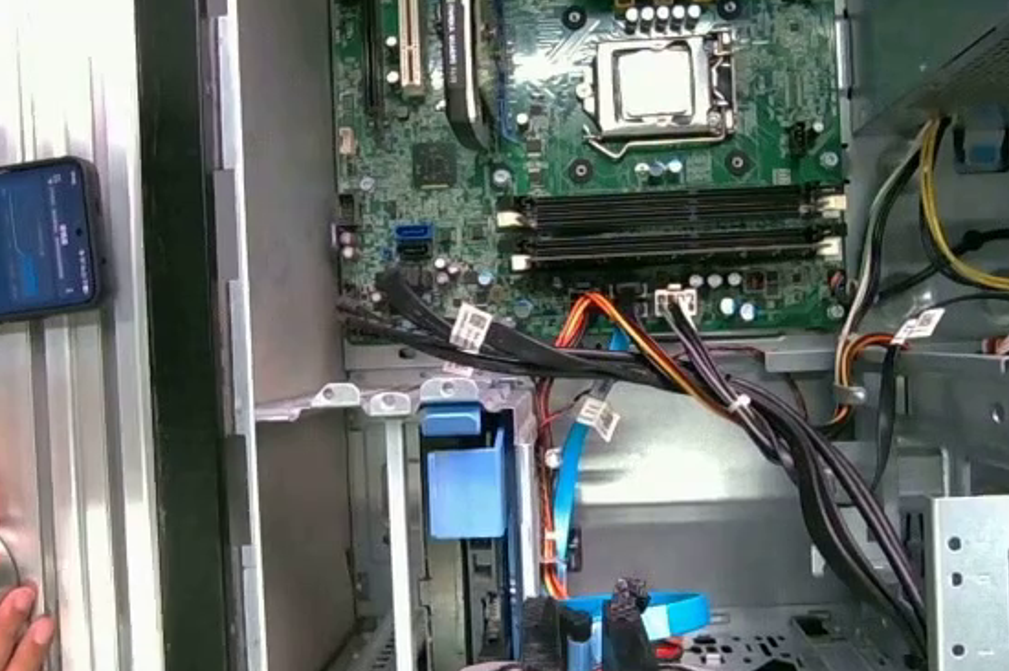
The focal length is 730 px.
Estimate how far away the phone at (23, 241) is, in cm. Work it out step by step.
Physical span ≈ 8.1 cm
Edge pixels: (16, 163), (31, 318)
Apparent span = √((31 − 16)² + (318 − 163)²) = 156 px
Depth = focal length × physical span / apparent span = 730 × 8.1 / 156 = 37.9 cm
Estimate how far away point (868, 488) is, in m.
0.271
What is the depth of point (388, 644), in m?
0.324
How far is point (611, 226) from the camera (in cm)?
34.3
